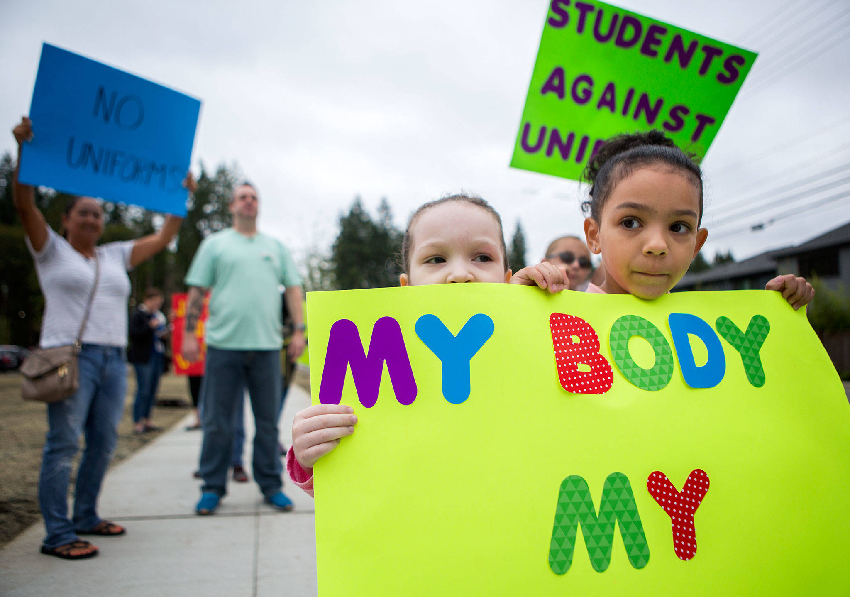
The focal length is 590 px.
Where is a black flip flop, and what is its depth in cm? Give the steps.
Position in the image: (69, 548)
Edges: (42, 551), (97, 549)
Span in the image = √((97 − 42)² + (551 − 549)²) = 55 px
Real span ≈ 21.0 cm
Depth = focal length × real span / span in the image = 590 × 21.0 / 55 = 225.3 cm
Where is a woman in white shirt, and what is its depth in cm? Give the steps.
Position in the image: (97, 352)
Edges: (29, 121), (80, 556)
Span in the image = √((80 − 29)² + (556 − 121)²) = 438 px
Real span ≈ 181.7 cm
Depth = focal length × real span / span in the image = 590 × 181.7 / 438 = 244.8 cm
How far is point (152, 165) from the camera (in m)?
2.714
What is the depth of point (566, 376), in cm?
104.2
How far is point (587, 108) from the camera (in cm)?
228.8
